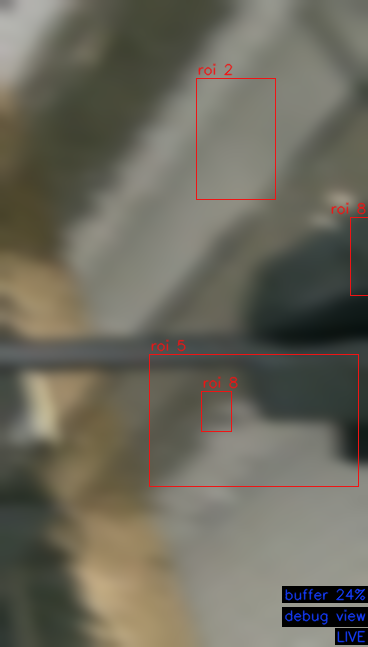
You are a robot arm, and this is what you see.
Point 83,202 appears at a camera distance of 40 cm.
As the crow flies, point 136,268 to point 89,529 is 16 cm.
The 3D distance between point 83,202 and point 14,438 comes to 14 cm.
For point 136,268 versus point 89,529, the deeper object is point 136,268.
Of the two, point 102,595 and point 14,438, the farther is point 14,438.
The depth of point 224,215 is 35 cm.
